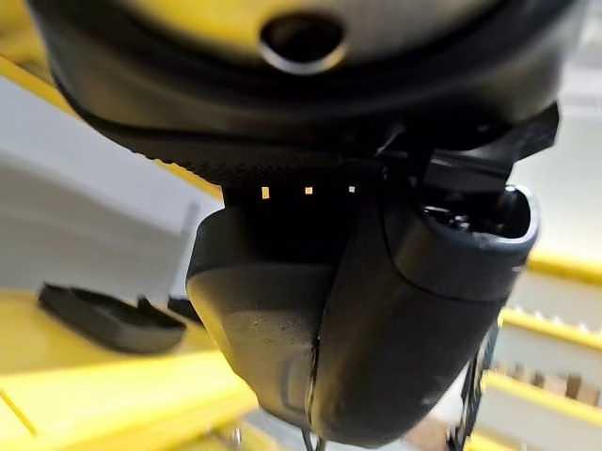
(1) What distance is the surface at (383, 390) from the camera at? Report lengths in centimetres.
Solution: It's 8.0 centimeters away.
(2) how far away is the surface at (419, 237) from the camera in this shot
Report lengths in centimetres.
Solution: Around 5.8 centimeters.
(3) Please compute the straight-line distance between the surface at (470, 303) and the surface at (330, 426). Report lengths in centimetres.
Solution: Best guess: 6.6 centimeters.
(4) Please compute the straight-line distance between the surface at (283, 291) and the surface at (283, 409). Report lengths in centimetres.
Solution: About 6.0 centimeters.
